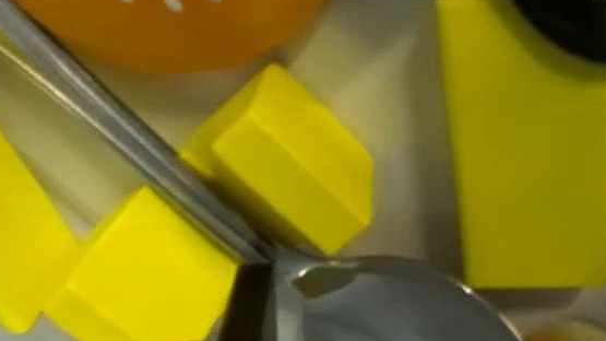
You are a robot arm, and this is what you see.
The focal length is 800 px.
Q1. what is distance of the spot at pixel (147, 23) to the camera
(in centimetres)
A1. about 14.3 centimetres

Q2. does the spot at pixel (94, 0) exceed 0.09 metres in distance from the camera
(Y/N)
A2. Y

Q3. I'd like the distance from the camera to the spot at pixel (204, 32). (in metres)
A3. about 0.143 metres

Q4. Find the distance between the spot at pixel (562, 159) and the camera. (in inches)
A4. about 5.8 inches

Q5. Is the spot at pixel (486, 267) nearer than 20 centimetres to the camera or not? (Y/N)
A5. Y

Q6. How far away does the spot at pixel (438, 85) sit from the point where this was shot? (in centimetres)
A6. about 15.9 centimetres

